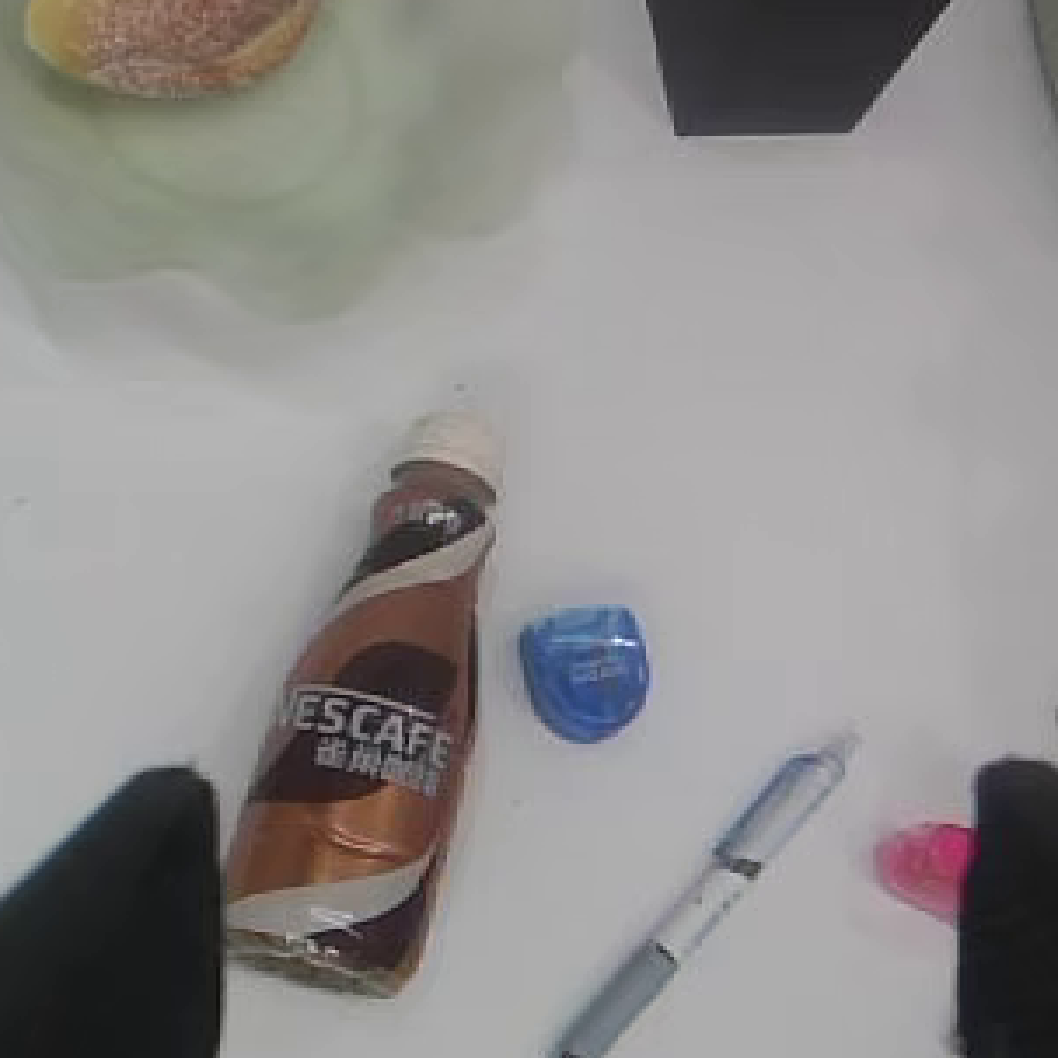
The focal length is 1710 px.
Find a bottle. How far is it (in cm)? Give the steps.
Pixel: (364, 762)
Edges: (290, 672), (476, 719)
Apparent size = √((476 - 290)² + (719 - 672)²) = 192 px
Actual size ≈ 5.3 cm
Depth = focal length × actual size / apparent size = 1710 × 5.3 / 192 = 47.2 cm
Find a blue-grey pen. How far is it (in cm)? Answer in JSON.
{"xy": [808, 780], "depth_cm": 53.5}
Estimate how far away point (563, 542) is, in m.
0.55
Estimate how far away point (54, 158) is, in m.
0.54
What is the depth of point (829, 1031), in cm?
51.7
